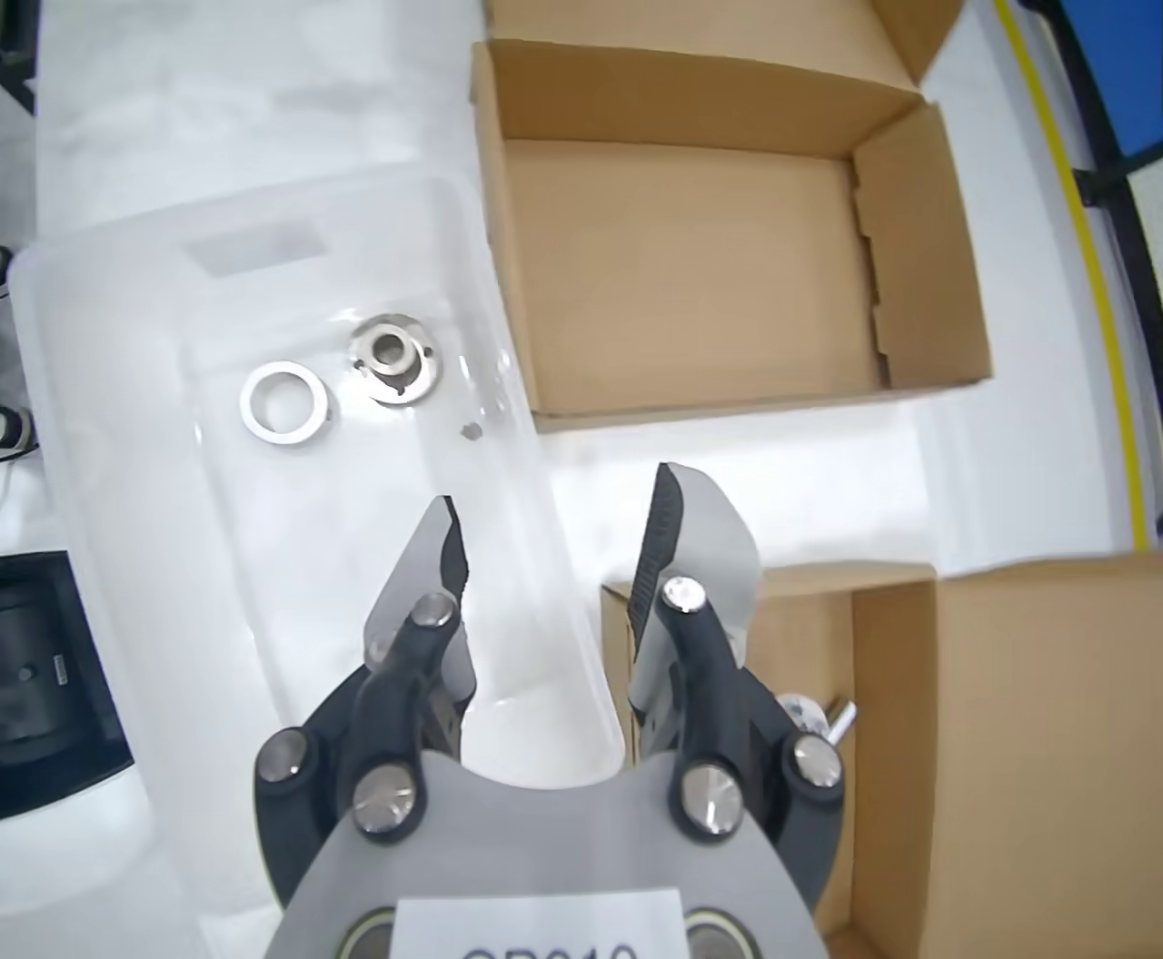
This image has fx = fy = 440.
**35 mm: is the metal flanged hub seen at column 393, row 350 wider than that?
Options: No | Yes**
Yes

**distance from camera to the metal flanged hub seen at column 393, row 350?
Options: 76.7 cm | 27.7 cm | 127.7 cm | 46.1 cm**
27.7 cm

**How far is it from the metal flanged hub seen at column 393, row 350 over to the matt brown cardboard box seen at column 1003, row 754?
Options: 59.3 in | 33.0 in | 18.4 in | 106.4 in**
18.4 in

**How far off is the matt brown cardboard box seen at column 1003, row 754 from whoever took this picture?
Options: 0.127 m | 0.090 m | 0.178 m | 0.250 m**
0.250 m

